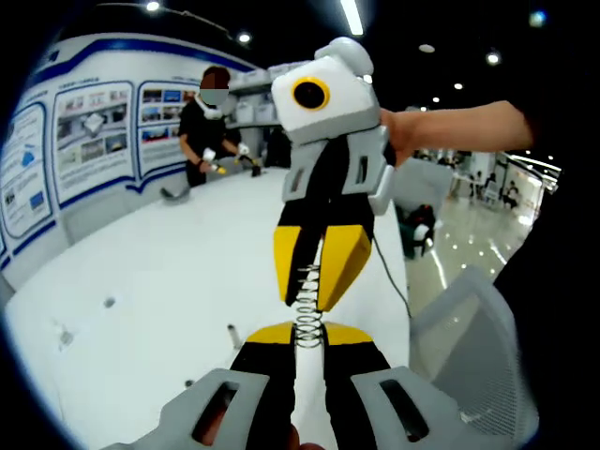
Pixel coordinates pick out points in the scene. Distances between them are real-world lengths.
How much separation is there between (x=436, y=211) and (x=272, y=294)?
3.660 ft

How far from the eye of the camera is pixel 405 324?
0.306m

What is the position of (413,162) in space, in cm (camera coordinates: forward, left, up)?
(116.3, -76.0, 45.9)

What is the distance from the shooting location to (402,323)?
30.8 centimetres

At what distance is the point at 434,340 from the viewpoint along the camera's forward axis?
24.3 centimetres

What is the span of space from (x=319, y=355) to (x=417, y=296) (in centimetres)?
157.3

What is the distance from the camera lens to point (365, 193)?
111 millimetres

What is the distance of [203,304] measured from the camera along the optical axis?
335 millimetres

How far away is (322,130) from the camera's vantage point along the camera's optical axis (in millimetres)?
141

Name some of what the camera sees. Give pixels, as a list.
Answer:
- spring (307,306)
- mesh chair (469,347)

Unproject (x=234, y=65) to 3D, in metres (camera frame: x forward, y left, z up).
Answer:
(2.169, 1.059, 2.547)

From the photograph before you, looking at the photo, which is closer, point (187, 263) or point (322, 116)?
point (322, 116)

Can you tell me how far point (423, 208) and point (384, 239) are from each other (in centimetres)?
58.6

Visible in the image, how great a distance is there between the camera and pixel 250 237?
0.588 meters

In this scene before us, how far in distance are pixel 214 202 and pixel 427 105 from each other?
6041 mm

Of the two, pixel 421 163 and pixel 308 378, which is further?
pixel 421 163

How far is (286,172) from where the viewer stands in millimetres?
1572

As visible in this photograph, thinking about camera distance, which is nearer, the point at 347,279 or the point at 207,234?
the point at 347,279
